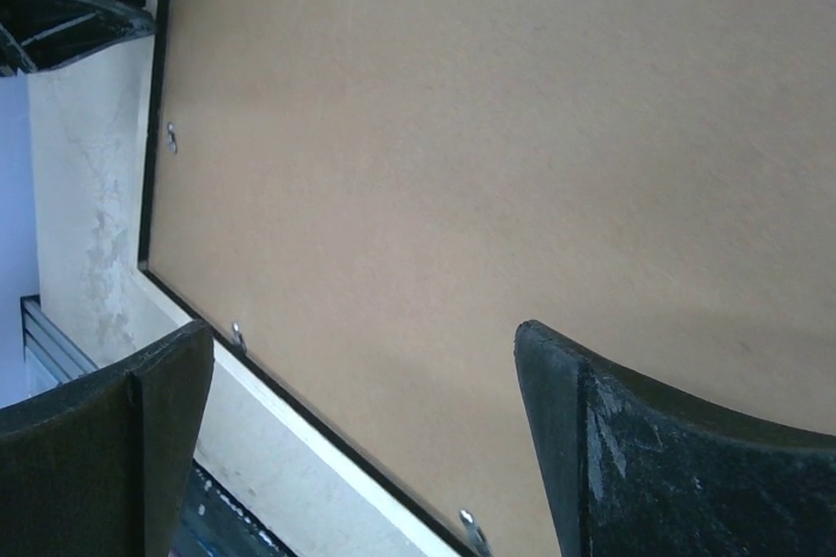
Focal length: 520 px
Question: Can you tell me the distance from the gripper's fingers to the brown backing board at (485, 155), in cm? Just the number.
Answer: 10.8

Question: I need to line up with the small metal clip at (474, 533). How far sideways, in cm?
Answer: right: 5.2

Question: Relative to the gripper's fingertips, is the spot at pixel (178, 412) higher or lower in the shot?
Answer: lower

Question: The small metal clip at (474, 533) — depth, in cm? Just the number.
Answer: 25.1

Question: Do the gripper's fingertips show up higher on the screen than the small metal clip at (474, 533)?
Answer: yes

